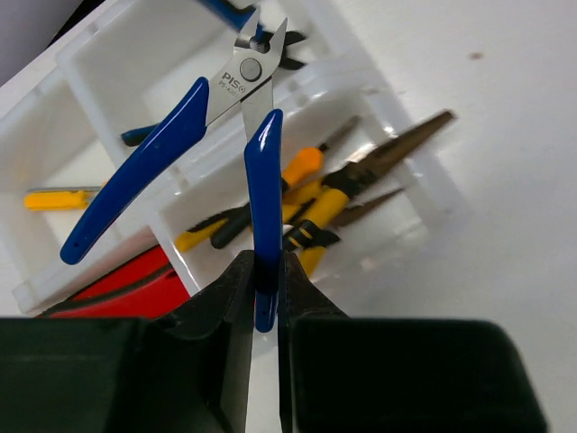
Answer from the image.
greater camera distance (the spot at pixel 59,166, the spot at pixel 570,282)	the spot at pixel 59,166
the spot at pixel 113,247-the spot at pixel 82,22 closer to camera	the spot at pixel 113,247
the spot at pixel 396,133 z distance from camera	8.8 inches
farthest of the spot at pixel 165,196 and the spot at pixel 306,297	the spot at pixel 165,196
distance the spot at pixel 165,196 to the spot at pixel 306,297	6.3 inches
point-to-point distance the spot at pixel 113,247–the spot at pixel 396,133	8.0 inches
